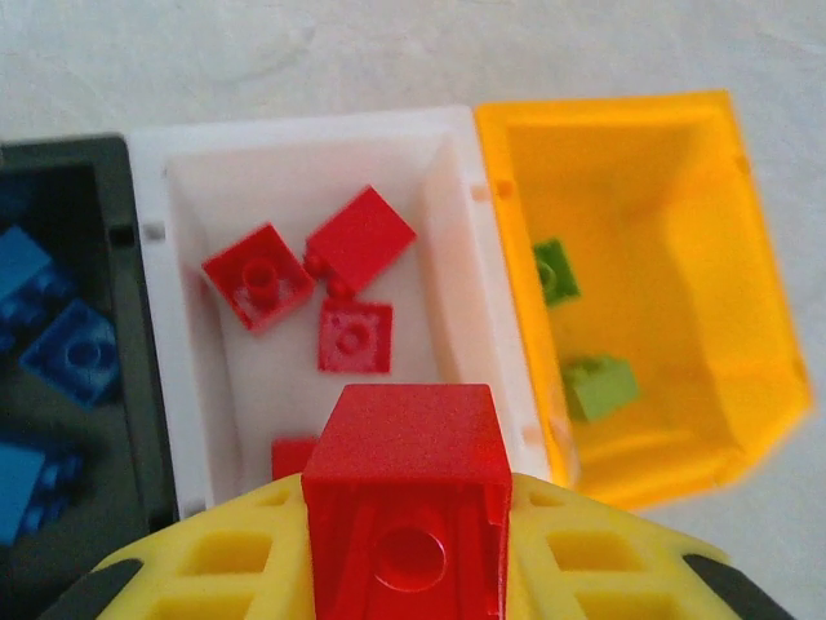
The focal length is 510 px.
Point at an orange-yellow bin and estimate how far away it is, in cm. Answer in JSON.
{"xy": [607, 116], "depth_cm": 20.3}
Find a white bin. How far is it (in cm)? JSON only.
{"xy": [323, 129], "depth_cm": 17.7}
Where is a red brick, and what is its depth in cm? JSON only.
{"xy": [407, 497], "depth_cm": 7.2}
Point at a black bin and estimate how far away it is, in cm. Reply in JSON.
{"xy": [78, 149], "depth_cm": 15.8}
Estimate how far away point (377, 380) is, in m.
0.246
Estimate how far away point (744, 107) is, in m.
0.317
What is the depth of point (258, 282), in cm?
20.3
